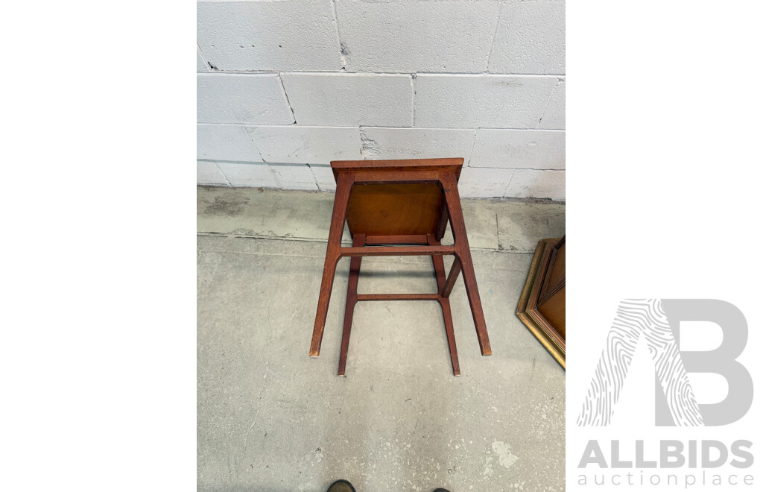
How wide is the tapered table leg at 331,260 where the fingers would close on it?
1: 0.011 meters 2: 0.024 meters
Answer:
2
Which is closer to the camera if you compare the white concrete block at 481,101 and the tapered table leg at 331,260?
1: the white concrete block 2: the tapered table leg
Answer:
2
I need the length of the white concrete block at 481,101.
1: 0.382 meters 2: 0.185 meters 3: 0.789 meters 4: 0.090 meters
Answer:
1
